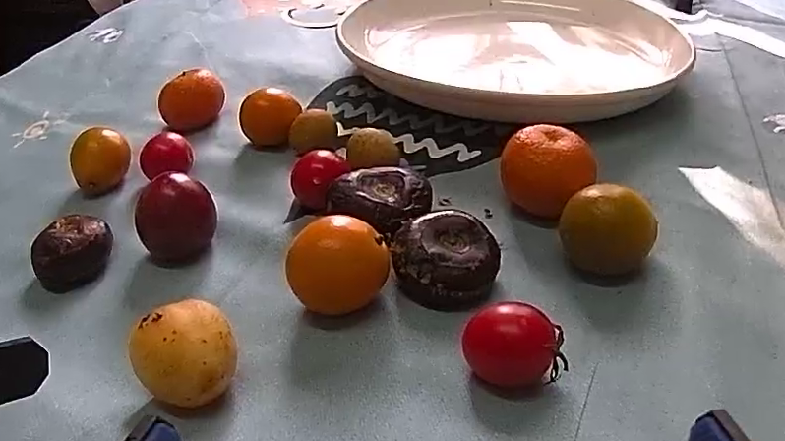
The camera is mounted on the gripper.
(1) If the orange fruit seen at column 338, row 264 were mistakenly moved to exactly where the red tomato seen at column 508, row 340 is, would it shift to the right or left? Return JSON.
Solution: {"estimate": "right"}
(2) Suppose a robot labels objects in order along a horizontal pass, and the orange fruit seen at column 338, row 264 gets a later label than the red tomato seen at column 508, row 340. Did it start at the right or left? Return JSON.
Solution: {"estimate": "right"}
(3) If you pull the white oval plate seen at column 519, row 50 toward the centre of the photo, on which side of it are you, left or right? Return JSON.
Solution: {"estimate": "left"}
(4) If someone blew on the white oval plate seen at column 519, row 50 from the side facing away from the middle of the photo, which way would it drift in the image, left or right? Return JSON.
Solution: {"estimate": "left"}
